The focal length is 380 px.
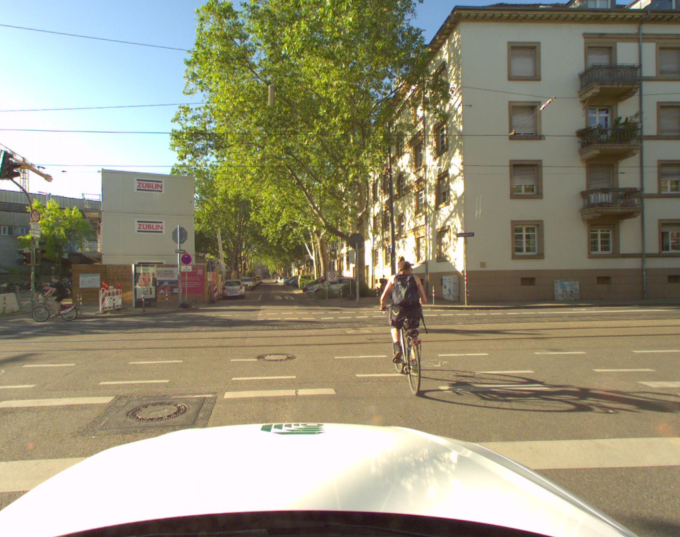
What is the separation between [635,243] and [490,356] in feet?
66.9

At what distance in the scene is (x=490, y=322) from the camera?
42.4 feet

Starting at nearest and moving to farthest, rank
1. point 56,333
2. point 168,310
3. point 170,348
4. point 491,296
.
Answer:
point 170,348
point 56,333
point 168,310
point 491,296

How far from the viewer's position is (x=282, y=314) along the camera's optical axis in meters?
16.1

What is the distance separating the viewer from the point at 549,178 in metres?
22.3

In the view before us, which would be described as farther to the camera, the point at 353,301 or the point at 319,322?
the point at 353,301

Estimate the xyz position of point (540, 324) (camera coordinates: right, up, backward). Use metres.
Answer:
(5.88, -1.69, -12.51)

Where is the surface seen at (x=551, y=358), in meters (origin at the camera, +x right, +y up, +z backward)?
(3.75, -1.64, -7.57)

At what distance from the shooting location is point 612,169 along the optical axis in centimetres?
2322

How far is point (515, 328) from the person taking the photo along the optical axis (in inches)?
455

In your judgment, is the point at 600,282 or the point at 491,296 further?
the point at 600,282

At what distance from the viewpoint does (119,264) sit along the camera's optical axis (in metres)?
22.5

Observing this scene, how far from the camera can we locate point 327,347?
8.49 meters

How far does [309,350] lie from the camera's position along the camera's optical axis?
7905 millimetres

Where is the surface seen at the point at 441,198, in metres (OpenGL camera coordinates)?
(5.90, 4.19, -24.54)

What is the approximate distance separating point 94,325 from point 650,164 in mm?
28537

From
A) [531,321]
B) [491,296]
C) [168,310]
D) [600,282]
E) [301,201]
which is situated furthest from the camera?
[301,201]

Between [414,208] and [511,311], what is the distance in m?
12.8

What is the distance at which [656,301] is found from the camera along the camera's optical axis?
69.2 feet

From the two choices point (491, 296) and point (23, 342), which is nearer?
point (23, 342)

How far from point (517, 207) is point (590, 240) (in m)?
4.44

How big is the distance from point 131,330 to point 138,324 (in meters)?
1.58

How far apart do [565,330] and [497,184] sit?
40.7 ft
